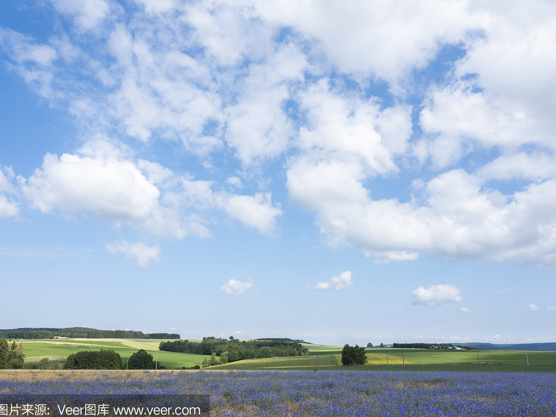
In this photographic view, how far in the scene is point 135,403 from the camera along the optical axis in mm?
11592

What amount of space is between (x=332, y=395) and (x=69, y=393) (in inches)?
437

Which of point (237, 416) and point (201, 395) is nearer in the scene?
point (237, 416)

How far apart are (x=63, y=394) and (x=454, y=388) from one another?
18.3 meters

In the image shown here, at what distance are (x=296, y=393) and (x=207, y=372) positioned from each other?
1304 centimetres

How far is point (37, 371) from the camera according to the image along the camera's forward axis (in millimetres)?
25481

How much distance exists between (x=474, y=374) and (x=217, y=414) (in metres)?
23.3

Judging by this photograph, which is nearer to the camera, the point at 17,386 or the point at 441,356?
the point at 17,386

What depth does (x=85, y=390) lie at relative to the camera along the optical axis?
12.8 meters

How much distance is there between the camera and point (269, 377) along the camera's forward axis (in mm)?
20883

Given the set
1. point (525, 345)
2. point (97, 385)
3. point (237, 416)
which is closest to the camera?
point (237, 416)

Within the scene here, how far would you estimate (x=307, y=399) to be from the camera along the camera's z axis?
13.1m

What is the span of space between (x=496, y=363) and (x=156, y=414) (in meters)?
66.2

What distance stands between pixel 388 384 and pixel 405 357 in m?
70.5

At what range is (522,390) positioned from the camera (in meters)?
14.5

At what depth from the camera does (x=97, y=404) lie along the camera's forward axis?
11.2 metres

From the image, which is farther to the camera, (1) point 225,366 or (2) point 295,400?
(1) point 225,366

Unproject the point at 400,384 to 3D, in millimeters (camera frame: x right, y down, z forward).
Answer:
(7054, 10193, 17275)

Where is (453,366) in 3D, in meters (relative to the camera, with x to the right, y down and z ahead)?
(26.77, 24.20, 45.56)

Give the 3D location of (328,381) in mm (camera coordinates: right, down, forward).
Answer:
(3024, 10342, 17782)

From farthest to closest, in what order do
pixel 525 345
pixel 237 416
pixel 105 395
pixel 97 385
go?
pixel 525 345, pixel 97 385, pixel 105 395, pixel 237 416

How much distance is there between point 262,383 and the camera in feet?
54.2

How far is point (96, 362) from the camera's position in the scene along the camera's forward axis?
72.4 m
